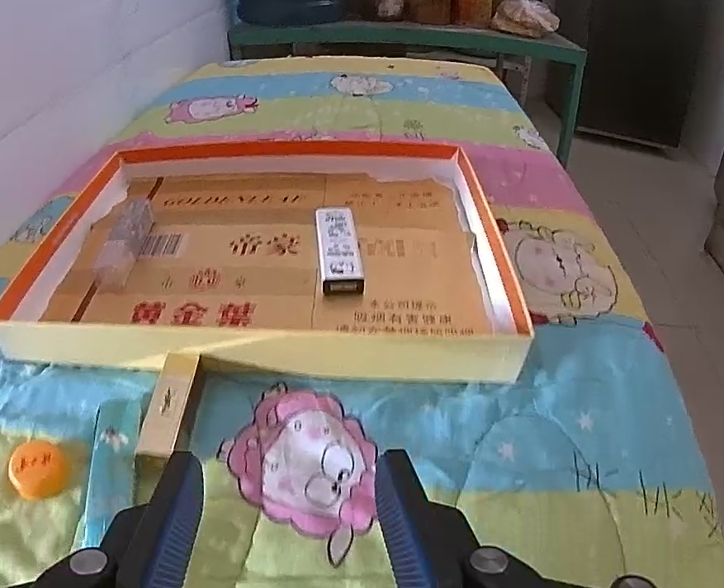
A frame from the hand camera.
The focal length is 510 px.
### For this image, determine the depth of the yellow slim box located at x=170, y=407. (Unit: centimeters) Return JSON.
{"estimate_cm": 21.6}

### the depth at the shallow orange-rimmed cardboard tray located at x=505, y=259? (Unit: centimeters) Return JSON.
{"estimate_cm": 28.8}

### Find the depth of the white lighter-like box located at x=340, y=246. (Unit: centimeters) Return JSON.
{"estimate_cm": 32.0}

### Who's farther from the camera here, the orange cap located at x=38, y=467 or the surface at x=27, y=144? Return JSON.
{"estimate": "surface at x=27, y=144"}

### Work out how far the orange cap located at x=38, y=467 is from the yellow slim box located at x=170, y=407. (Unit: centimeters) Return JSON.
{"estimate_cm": 7.2}

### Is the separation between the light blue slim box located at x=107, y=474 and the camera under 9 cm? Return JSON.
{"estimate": false}

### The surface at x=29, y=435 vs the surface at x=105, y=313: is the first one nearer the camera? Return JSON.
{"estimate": true}

